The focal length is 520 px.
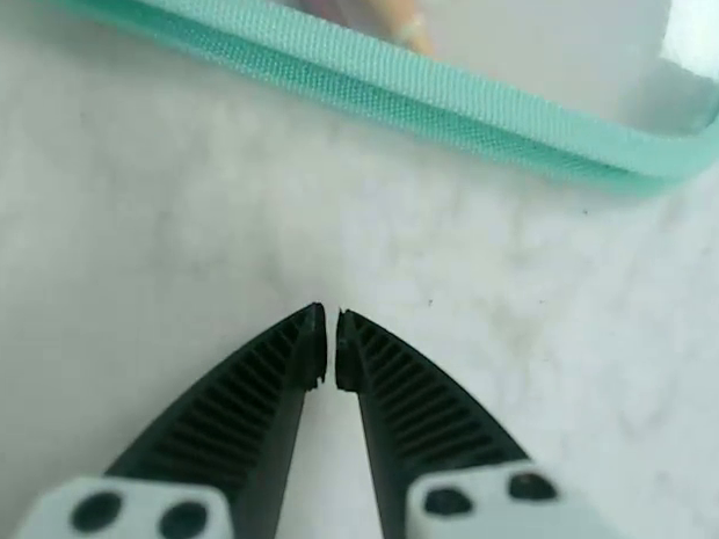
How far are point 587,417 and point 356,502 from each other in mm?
80

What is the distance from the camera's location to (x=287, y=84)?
0.531 ft

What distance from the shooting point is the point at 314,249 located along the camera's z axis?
6.59 inches

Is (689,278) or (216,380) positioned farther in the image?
(689,278)

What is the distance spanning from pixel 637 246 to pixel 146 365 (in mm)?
165

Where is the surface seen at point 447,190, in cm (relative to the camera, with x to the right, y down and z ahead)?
(2.9, -2.6, 17.2)

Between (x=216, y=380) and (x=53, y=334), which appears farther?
(x=53, y=334)

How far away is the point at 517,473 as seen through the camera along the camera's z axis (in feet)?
0.260

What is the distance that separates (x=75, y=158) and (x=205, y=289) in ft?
0.189

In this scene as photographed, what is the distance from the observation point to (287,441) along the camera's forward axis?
0.109 metres

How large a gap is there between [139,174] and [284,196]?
45 millimetres

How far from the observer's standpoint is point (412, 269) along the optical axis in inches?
6.69

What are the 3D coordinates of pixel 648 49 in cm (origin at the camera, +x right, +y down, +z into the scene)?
(10.1, -7.7, 18.1)

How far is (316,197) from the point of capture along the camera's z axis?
169 millimetres

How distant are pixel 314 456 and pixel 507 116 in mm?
119

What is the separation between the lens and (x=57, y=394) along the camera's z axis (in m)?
0.159

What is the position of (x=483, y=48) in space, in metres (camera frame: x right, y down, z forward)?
(0.042, -0.076, 0.179)

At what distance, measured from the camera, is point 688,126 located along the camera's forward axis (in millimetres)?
179

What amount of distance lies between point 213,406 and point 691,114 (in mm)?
182

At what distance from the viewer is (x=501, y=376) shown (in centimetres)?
17.0
